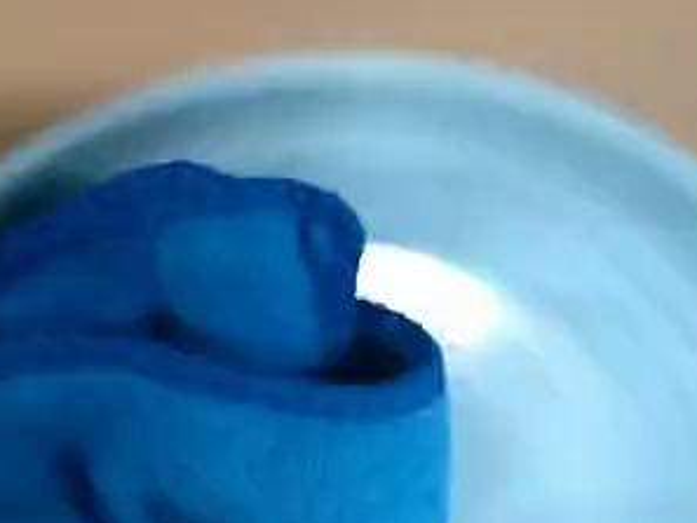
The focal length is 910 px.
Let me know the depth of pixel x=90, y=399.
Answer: ~12.9 centimetres
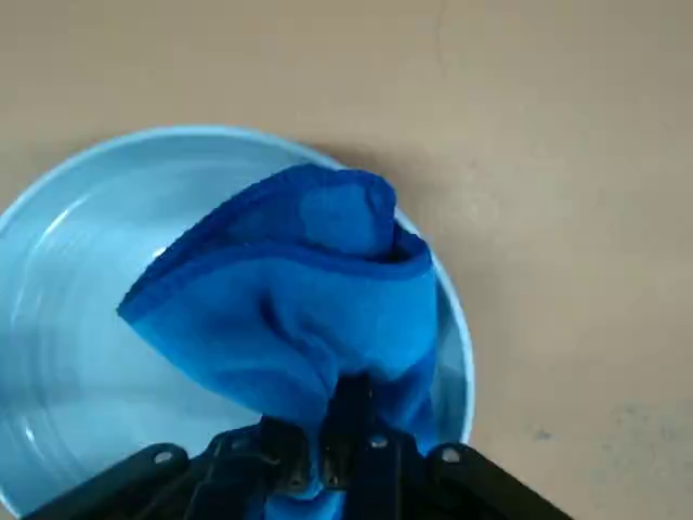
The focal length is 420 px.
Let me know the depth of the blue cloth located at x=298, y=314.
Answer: ~13.7 centimetres
